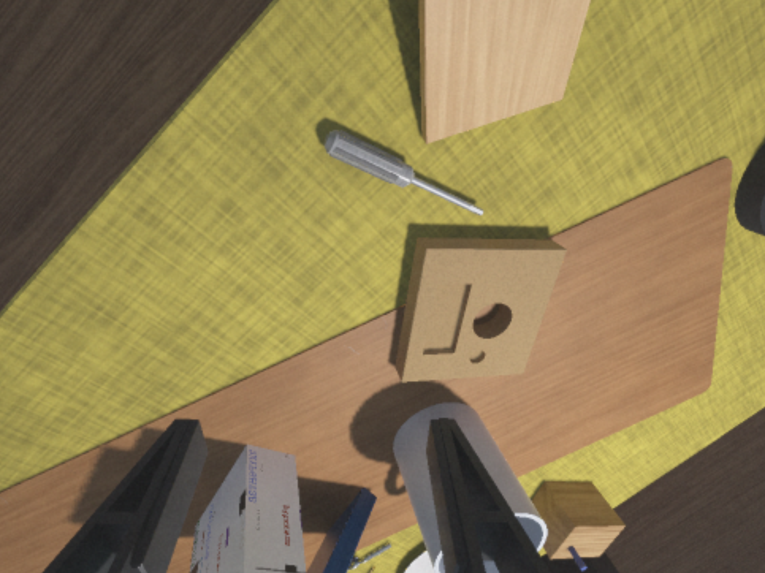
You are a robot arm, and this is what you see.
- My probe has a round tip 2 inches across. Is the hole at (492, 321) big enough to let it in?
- no
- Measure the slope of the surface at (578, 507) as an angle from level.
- 90°
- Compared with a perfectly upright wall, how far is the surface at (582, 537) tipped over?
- 90°
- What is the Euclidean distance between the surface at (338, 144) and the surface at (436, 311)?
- 5 inches
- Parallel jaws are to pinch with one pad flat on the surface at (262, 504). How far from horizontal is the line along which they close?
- 0°
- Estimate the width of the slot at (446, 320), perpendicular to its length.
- 1 inch
